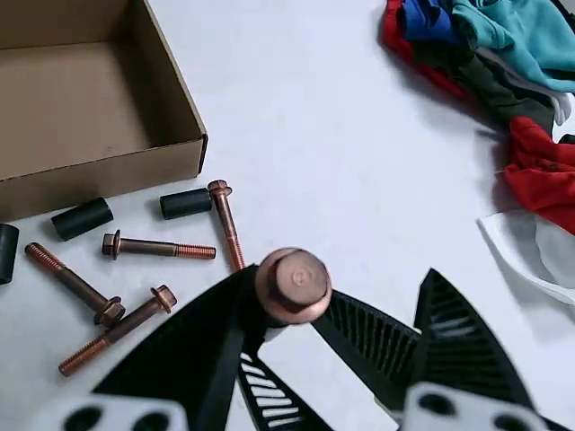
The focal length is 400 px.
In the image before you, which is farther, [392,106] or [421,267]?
[392,106]

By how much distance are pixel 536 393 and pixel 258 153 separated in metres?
0.296

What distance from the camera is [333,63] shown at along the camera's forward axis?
0.430m

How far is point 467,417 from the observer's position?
2.90 inches

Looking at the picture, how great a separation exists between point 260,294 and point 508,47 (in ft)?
1.303

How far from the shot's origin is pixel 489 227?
376 millimetres

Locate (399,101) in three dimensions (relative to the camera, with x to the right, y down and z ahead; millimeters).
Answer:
(118, -120, 427)

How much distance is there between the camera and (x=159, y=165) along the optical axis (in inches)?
11.39

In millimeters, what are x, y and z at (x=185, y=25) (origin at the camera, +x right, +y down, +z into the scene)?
(-101, -189, 406)

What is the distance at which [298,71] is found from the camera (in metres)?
0.414

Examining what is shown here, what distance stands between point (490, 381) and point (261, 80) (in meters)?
0.359

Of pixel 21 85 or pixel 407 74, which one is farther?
pixel 407 74

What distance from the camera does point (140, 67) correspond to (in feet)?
1.209

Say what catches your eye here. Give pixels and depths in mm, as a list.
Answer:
- bolt (292,285): 114 mm

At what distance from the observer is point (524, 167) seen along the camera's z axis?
38.9 cm

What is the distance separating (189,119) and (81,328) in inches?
6.31

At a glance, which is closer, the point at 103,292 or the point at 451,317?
the point at 451,317

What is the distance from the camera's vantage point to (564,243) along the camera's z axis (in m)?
0.354
